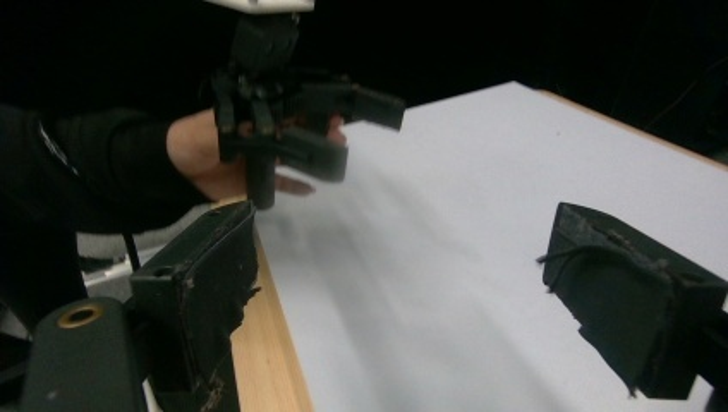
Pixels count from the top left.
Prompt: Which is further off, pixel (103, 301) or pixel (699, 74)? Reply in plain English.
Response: I'd go with pixel (699, 74).

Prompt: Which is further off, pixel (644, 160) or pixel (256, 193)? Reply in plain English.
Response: I'd go with pixel (644, 160).

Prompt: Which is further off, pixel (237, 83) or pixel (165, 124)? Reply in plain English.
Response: I'd go with pixel (165, 124).

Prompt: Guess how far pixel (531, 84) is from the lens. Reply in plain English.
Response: That's 149.5 centimeters.

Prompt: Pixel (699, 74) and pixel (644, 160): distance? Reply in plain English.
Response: Around 112.4 centimeters.

